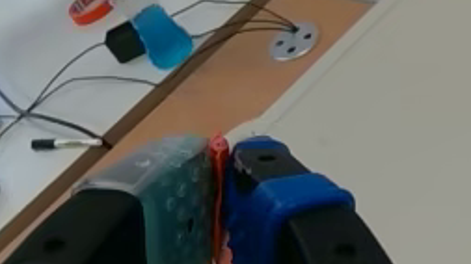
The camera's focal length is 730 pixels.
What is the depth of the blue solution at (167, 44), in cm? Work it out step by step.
Physical span ≈ 9.1 cm
Edges: (145, 10), (180, 63)
Span in the image = √((180 - 145)² + (63 - 10)²) = 64 px
Distance from the camera = focal length · physical span / span in the image = 730 · 9.1 / 64 = 103.8 cm
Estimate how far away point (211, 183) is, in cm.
12.7
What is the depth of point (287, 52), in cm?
98.3
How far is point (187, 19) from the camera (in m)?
1.140
